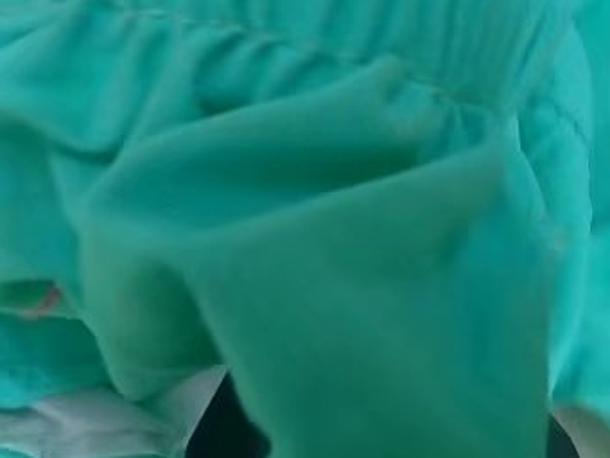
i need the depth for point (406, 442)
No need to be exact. 7 cm
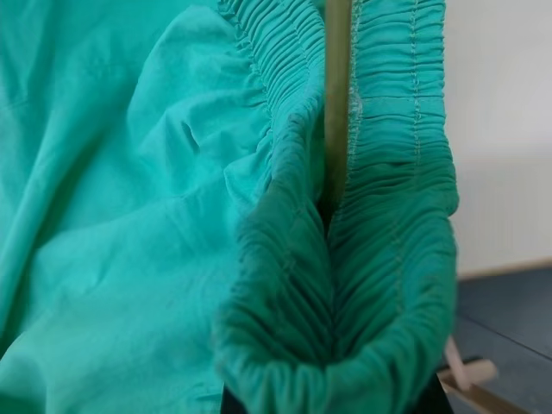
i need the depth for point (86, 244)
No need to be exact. 14 cm
